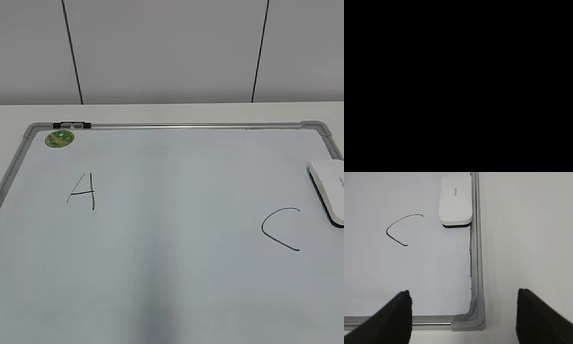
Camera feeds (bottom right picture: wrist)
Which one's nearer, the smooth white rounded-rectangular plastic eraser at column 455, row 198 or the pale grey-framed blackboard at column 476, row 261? pale grey-framed blackboard
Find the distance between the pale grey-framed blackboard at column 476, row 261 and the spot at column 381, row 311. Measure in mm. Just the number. 291
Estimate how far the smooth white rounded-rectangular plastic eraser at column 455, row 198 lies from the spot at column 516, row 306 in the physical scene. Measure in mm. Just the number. 244
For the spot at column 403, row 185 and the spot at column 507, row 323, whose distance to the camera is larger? spot at column 403, row 185
